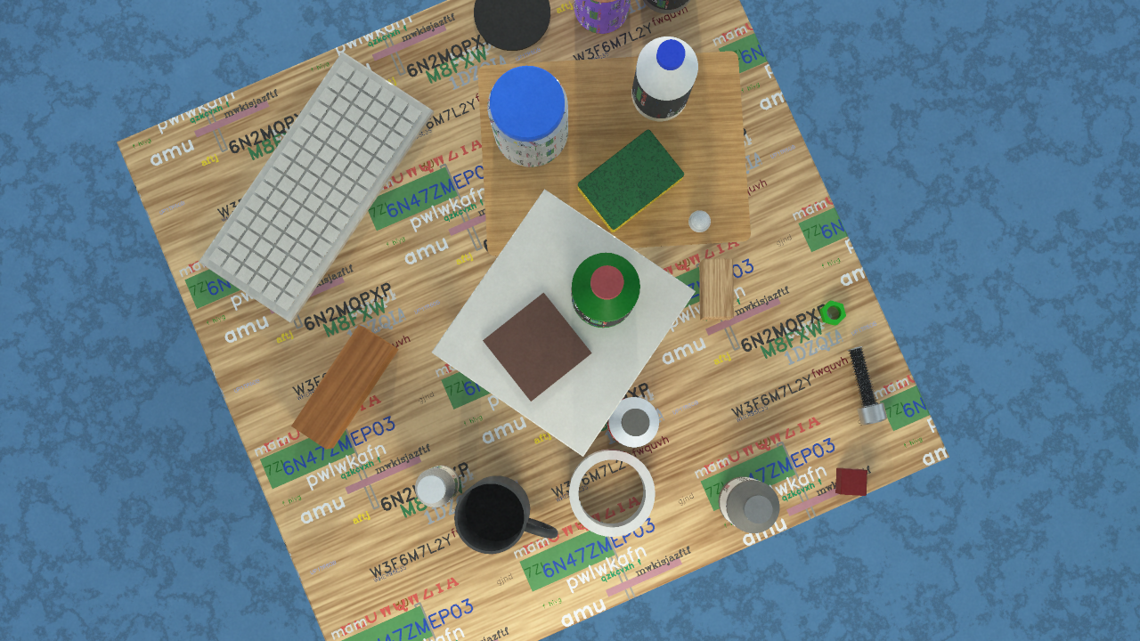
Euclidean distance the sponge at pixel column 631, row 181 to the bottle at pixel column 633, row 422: 0.29m
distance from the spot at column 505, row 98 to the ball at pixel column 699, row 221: 0.27m
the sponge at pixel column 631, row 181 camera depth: 1.44m
